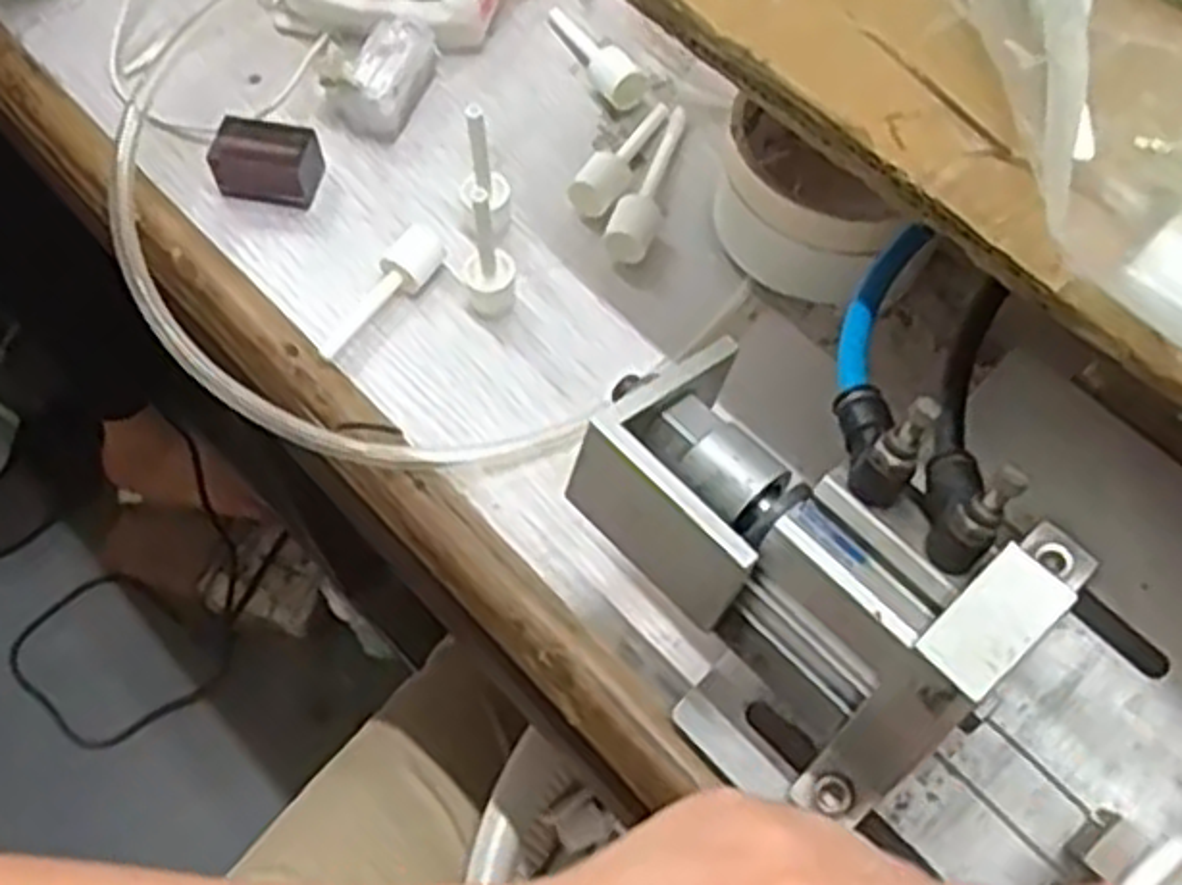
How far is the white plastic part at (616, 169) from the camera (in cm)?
48.0
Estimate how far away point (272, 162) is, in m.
0.47
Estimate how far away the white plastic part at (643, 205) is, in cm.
47.3
